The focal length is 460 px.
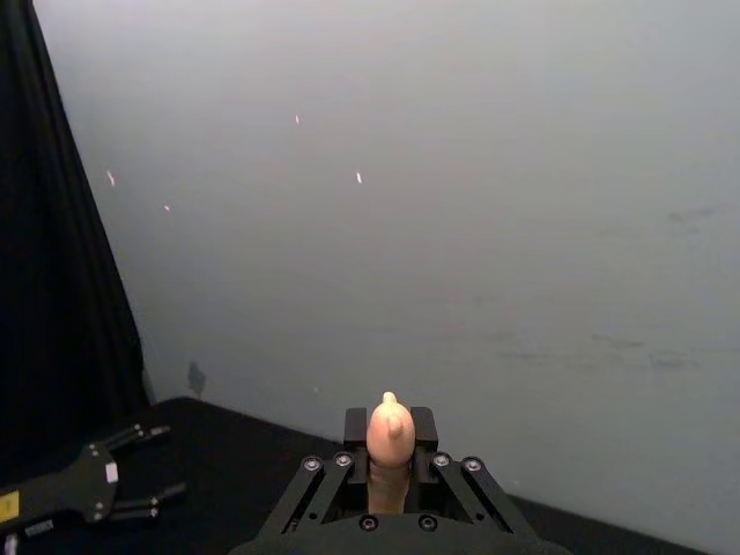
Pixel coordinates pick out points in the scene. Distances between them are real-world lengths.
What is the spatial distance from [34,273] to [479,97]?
93.5 centimetres

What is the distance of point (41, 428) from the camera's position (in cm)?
91.4

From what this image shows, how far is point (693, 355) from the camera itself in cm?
35.5

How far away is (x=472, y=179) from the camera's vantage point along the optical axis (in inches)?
17.01

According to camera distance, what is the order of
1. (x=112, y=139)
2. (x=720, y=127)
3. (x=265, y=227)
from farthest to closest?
(x=112, y=139) → (x=265, y=227) → (x=720, y=127)

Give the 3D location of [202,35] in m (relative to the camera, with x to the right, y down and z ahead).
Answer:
(-0.225, -0.334, 0.620)

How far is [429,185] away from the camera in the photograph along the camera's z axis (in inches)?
18.18

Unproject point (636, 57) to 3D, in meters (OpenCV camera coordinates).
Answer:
(0.197, -0.162, 0.330)

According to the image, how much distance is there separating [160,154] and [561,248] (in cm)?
65.4

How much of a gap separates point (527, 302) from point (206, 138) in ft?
1.68

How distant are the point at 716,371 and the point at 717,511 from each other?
4.85 inches

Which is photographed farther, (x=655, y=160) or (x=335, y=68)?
(x=335, y=68)

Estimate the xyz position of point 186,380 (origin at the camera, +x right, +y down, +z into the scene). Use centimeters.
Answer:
(-35.8, 20.5, 90.1)

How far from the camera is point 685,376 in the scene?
36.2 cm

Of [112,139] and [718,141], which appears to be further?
[112,139]

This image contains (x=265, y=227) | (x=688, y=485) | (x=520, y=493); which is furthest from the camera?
(x=265, y=227)

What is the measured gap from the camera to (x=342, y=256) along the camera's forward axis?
1.836 feet

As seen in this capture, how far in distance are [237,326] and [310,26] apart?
455 mm

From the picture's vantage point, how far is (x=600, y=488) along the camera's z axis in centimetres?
42.8

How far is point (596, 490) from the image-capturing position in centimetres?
43.1

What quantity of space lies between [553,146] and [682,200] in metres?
0.10

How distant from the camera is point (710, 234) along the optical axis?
32.9 cm

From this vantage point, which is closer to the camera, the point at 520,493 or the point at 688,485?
the point at 688,485
